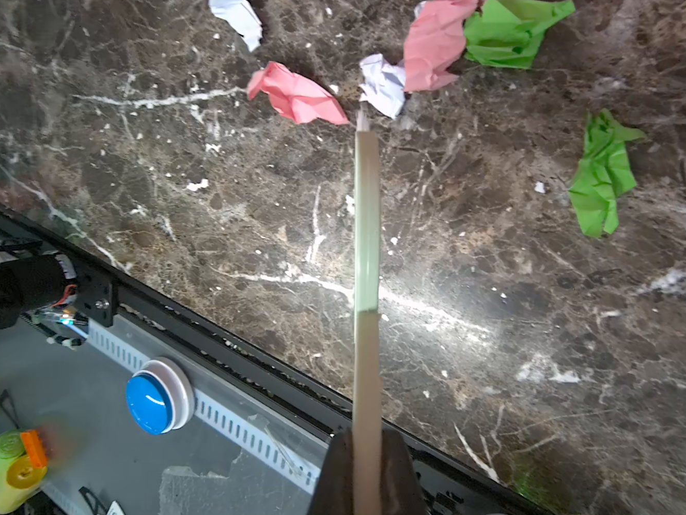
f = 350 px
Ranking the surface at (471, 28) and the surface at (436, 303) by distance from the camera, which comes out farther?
surface at (436, 303)

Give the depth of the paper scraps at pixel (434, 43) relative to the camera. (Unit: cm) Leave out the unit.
23.3

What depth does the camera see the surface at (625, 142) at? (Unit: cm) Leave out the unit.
21.0

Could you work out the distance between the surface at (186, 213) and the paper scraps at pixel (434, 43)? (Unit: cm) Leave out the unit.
29.8

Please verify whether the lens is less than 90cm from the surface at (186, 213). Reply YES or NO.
YES.

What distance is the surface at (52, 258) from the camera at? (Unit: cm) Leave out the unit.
48.0

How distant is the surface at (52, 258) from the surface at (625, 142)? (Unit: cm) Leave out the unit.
62.5

